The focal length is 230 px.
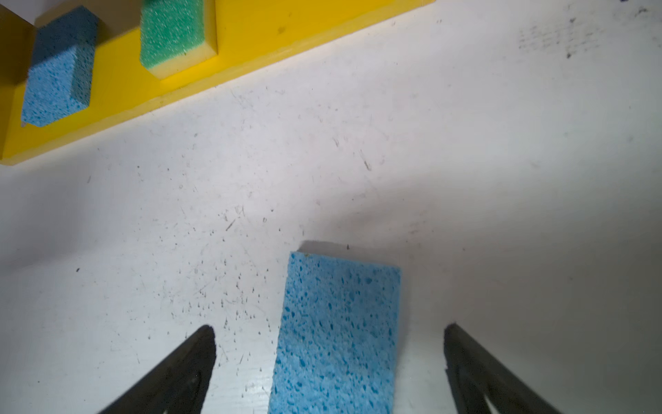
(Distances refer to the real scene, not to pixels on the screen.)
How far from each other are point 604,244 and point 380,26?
20.8cm

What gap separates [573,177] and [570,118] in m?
0.037

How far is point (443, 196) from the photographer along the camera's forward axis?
0.158 metres

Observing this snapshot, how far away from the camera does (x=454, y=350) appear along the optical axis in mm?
87

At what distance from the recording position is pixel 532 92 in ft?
0.516

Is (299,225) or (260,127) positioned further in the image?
(260,127)

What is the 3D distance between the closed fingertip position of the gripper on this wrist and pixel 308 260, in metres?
0.066

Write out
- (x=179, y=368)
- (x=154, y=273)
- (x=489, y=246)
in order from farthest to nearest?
(x=154, y=273)
(x=489, y=246)
(x=179, y=368)

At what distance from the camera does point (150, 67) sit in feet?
0.719

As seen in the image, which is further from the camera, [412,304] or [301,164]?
[301,164]

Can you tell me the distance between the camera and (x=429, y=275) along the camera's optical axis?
15.0 centimetres

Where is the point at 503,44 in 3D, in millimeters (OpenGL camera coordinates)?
(125, 106, -168)

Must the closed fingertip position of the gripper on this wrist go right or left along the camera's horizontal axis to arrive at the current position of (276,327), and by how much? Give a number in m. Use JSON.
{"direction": "left", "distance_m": 0.038}

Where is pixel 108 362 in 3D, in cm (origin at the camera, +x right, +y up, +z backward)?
(-18.9, -12.9, -19.9)

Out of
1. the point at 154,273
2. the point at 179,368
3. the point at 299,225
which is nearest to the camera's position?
the point at 179,368

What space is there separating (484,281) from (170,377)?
160 millimetres

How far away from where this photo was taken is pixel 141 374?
0.189 m

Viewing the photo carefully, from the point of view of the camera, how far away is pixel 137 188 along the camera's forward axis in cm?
23.1

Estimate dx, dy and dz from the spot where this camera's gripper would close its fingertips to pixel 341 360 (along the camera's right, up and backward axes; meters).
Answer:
(0.008, -0.039, -0.046)

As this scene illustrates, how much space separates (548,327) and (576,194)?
75 mm

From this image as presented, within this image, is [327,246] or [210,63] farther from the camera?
[210,63]

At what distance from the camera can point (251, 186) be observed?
0.648ft

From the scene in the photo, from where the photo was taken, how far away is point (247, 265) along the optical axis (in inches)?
7.27

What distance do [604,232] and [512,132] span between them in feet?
0.237

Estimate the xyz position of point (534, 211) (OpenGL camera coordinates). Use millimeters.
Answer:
(126, -6, -143)

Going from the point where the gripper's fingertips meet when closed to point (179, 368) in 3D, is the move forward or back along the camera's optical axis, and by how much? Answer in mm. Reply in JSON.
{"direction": "back", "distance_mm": 22}

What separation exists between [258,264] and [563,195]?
8.17 inches
